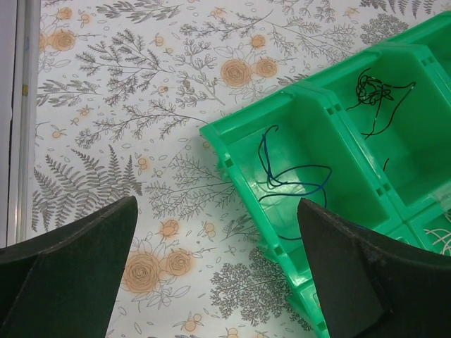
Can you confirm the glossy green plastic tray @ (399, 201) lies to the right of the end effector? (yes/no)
Yes
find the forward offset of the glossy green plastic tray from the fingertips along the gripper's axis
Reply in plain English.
Roughly 6.2 cm.
